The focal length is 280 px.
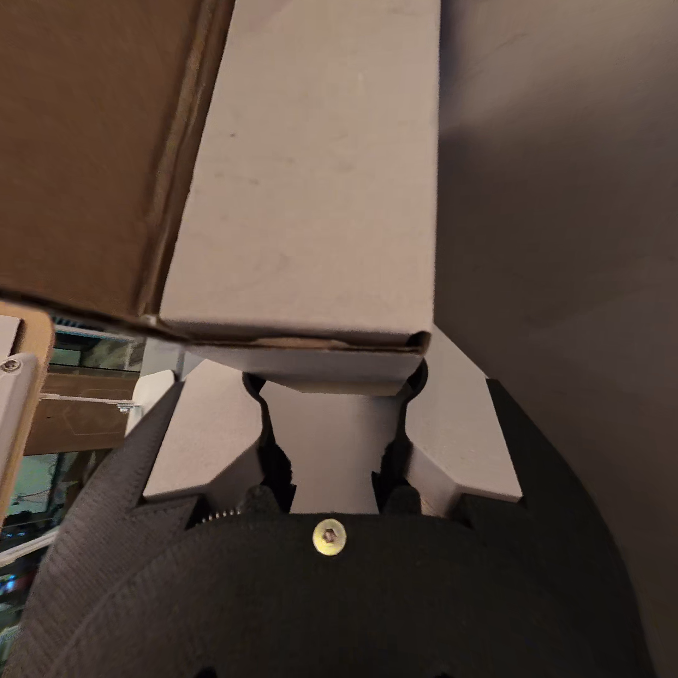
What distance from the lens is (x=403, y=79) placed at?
0.061 m

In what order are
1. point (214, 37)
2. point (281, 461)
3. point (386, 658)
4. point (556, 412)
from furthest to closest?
point (281, 461) > point (556, 412) > point (214, 37) > point (386, 658)

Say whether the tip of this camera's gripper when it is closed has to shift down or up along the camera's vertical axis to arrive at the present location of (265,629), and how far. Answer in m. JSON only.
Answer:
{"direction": "down", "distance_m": 0.056}

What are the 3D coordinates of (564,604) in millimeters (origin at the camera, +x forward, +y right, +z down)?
(45, 36, 42)

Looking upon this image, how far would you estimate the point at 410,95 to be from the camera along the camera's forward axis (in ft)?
0.198

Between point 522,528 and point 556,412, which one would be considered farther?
point 556,412

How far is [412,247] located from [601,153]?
12.4 cm

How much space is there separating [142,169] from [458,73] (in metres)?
0.198

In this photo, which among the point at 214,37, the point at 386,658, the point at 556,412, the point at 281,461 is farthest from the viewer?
the point at 281,461

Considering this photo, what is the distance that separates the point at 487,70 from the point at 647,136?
0.306 ft

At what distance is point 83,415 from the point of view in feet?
6.733

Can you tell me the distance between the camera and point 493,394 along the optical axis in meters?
0.084

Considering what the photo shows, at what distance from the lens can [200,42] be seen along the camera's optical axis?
0.068m

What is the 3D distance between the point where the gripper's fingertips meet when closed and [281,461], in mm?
113

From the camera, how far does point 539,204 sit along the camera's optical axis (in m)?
0.124

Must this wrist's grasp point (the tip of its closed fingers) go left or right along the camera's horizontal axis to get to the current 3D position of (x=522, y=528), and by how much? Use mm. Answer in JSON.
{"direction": "right", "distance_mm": 36}

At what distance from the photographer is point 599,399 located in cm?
9.9

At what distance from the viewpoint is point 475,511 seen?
0.057 m

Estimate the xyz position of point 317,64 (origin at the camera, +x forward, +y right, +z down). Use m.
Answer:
(0.064, -0.005, -0.062)

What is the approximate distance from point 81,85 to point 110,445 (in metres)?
2.821

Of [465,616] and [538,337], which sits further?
[538,337]

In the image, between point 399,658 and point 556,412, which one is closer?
point 399,658

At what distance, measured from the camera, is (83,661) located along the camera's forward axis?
38 millimetres

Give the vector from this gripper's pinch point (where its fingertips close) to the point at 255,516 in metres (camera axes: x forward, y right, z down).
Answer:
(-0.099, -0.015, 0.048)

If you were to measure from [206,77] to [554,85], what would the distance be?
154 millimetres

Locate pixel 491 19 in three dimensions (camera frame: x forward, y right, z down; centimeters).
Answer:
(16.0, 8.5, -17.9)

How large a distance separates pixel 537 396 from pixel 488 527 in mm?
76
